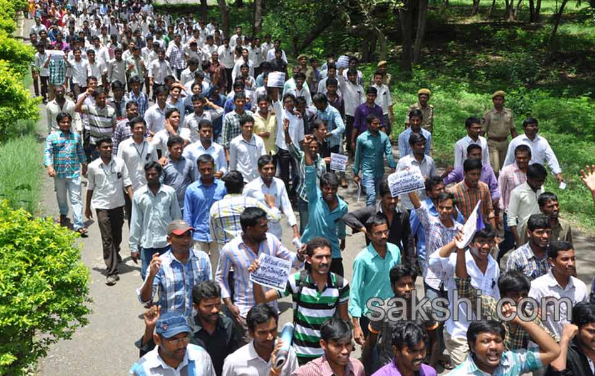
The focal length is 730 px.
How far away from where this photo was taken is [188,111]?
44.8 ft

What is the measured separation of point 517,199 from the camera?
27.1 ft

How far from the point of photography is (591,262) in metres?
10.2

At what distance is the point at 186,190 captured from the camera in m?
8.08

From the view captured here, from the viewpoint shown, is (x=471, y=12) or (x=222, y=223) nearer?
(x=222, y=223)

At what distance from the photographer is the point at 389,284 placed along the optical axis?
6.37 metres

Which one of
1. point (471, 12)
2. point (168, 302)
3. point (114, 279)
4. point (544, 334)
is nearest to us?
point (544, 334)

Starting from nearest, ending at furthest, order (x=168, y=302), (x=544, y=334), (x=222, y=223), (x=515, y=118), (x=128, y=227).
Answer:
(x=544, y=334) → (x=168, y=302) → (x=222, y=223) → (x=128, y=227) → (x=515, y=118)

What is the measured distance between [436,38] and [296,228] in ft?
77.3

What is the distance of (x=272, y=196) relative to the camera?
26.9 feet

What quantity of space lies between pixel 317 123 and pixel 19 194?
203 inches

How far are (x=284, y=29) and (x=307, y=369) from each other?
27.4 metres

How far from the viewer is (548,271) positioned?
6.52m

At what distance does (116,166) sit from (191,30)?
17589 mm

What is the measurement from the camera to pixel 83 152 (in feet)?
35.6

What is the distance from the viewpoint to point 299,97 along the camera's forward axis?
12.0 meters

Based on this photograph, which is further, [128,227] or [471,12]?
[471,12]

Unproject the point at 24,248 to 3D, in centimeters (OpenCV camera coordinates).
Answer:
(-237, 52, 632)

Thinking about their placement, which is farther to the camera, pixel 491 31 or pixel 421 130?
pixel 491 31

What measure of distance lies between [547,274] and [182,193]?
195 inches

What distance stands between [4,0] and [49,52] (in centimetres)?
1550

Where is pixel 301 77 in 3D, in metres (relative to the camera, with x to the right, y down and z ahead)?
(0.08, -2.10, 13.81)

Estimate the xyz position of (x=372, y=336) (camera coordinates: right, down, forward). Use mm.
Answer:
(571, 1121, 5516)
